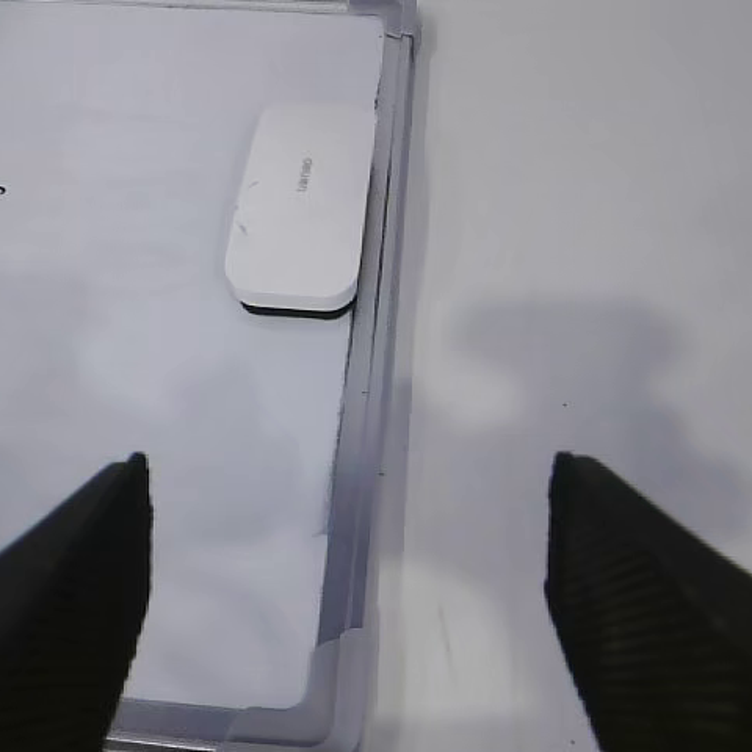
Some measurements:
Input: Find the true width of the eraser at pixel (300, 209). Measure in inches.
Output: 2.4 in
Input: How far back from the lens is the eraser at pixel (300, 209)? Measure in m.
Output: 0.364 m
